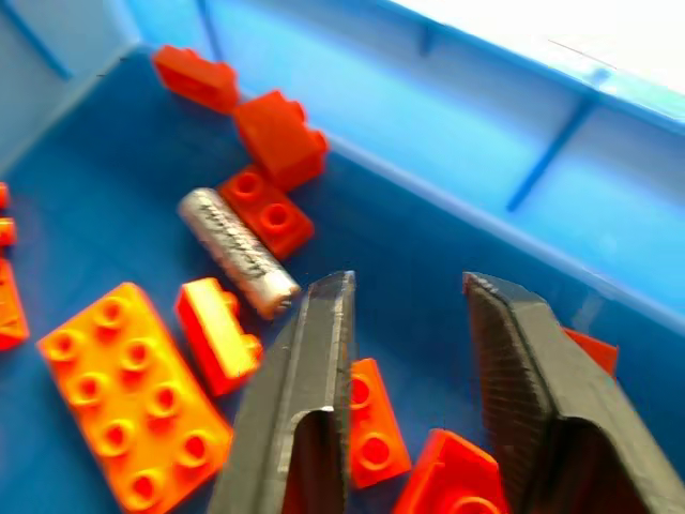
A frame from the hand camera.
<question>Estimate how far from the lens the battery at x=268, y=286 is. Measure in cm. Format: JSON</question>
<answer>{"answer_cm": 13.1}</answer>
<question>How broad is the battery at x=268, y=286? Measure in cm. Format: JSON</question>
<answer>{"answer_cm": 1.5}</answer>
